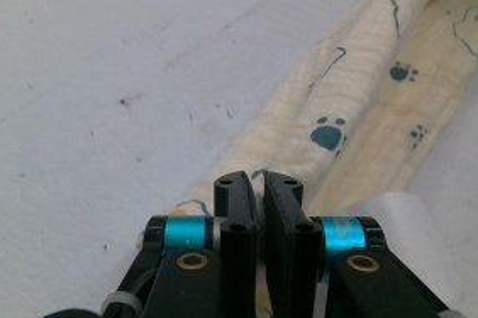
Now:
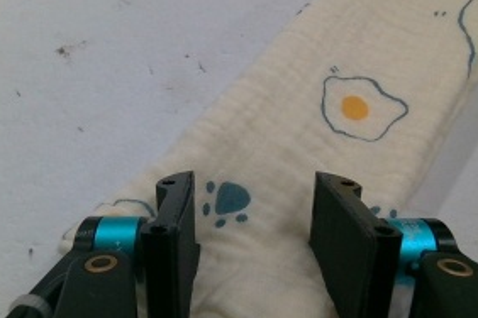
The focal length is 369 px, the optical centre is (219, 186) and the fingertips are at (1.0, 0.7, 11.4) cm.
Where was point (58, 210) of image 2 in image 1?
[123, 218]
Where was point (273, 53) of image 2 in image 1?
[278, 98]
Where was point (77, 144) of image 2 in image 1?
[136, 171]
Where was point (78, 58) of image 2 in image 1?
[135, 107]
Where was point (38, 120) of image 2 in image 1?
[107, 153]
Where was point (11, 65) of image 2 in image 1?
[85, 112]
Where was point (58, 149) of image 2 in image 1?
[122, 174]
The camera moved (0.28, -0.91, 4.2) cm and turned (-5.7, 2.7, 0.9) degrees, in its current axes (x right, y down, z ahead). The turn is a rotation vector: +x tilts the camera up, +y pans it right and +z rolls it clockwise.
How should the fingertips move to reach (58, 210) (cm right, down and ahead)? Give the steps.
Same point in image 1: (123, 218)
Lens distortion: small
With the camera's turn undone = (123, 218) rotated by (5.7, -2.7, -0.9) degrees = (105, 183)
Disparity in x = 105 - 58 = 47 px
Pixels from centre = 105 - 219 = -114 px
Depth = (focal length * move right - pixels from centre * move ahead) / disparity = (369 * 0.28 - (-114) * 4.2) / 47 = (103.32 - (-478.8)) / 47 = 582.12 / 47 = 12.4 cm
Right of the camera = (x - centre x) * depth / focal length = (58 - 219) * 12.4 / 369 = -5.4 cm
Down from the camera = (y - centre y) * depth / focal length = (210 - 186) * 12.4 / 369 = 0.8 cm
From the fingertips = (right, down, depth) - fingertips = (-5.4, 0.8, 12.4) - (1.0, 0.7, 11.4) = (-6.4, 0.1, 1.0) cm
Would the fingertips close on that exact spot? no
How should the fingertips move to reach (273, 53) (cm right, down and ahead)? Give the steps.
Same point in image 1: (278, 98)
Lens distortion: too large to triangulate
Estimated depth ≈ 14.7 cm
Right of the camera = (x - centre x) * depth / focal length = (273 - 219) * 14.7 / 369 = 2.2 cm
Down from the camera = (y - centre y) * depth / focal length = (53 - 186) * 14.7 / 369 = -5.3 cm
From the fingertips = (right, down, depth) - fingertips = (2.2, -5.3, 14.7) - (1.0, 0.7, 11.4) = (1.2, -6.0, 3.3) cm
Would the fingertips close on that exact spot? no
